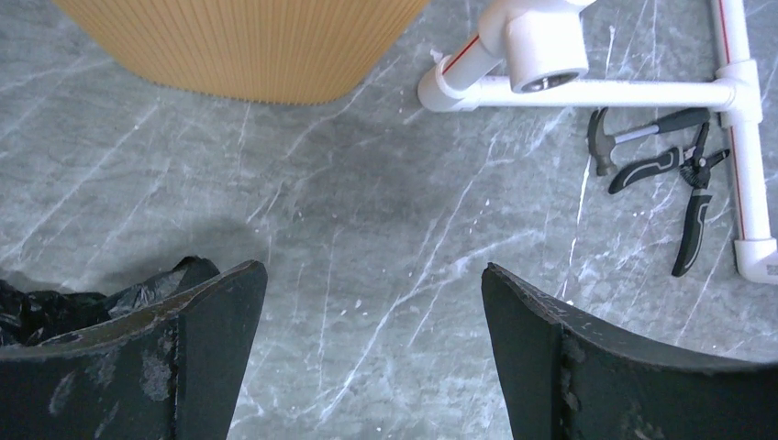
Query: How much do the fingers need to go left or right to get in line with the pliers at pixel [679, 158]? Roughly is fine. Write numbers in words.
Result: right thirty-one centimetres
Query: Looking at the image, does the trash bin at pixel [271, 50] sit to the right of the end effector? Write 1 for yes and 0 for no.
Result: 0
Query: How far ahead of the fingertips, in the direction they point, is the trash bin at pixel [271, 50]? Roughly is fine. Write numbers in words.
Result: twelve centimetres
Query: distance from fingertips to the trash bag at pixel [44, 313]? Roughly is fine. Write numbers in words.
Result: twenty-two centimetres
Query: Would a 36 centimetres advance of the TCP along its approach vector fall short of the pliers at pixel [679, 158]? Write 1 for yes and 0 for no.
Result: 0
